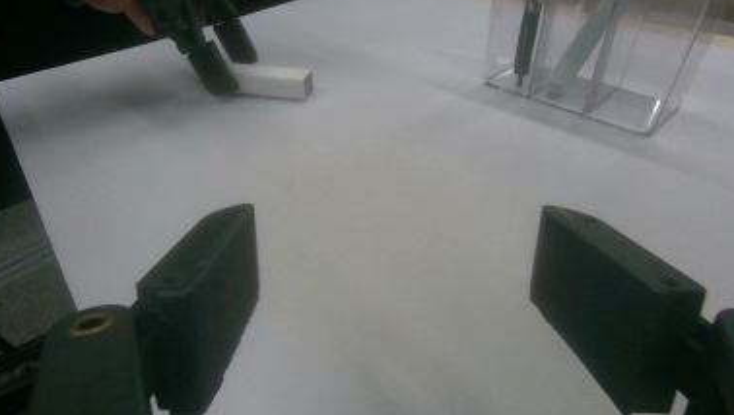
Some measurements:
distance camera to the white marker seen at (276, 80): 33 cm
distance from camera to the spot at (263, 386): 16 cm
distance between the white marker seen at (276, 80) and the spot at (232, 63): 9 cm
the holder seen at (626, 57) distance from lens: 25 cm
lens-to-spot at (232, 63) distance: 39 cm
depth at the spot at (525, 138): 28 cm
the spot at (707, 154) z-depth: 26 cm
